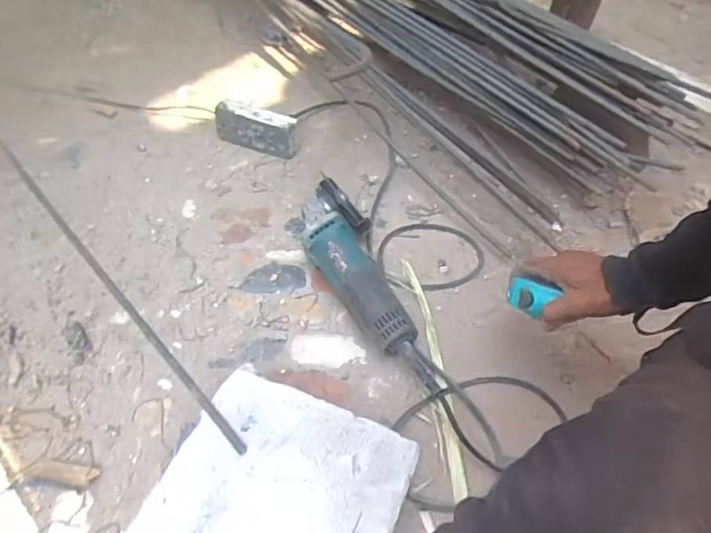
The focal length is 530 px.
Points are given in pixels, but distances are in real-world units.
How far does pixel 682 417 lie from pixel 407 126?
2.316ft

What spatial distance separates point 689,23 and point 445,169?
767 mm

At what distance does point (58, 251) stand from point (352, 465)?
0.541 metres

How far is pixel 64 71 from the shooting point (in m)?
1.038

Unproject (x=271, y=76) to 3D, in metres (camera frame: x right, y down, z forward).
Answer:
(-0.159, -0.361, 1.009)

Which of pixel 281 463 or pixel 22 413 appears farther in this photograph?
pixel 22 413

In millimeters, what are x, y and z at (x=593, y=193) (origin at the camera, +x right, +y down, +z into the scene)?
(348, -107, 778)

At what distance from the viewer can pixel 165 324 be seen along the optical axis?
67.1 centimetres

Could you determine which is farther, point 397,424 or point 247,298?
point 247,298

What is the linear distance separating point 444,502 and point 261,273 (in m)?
0.368

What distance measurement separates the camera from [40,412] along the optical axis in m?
0.599

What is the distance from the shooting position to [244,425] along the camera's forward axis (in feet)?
1.604

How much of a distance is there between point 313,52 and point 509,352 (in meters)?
0.732

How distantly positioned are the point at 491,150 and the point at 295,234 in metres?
0.357

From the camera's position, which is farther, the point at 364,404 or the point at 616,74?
the point at 616,74

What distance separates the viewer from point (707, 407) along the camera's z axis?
0.296m

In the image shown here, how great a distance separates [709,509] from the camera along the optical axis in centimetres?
21.7

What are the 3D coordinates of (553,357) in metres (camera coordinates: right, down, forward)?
(0.245, 0.112, 0.660)

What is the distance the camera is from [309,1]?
101.1cm

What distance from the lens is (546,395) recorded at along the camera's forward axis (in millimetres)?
625

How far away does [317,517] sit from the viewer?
1.458 ft

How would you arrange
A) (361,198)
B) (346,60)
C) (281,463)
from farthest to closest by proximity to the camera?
(346,60) > (361,198) > (281,463)

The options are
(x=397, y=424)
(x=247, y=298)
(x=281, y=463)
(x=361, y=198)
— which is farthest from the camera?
(x=361, y=198)
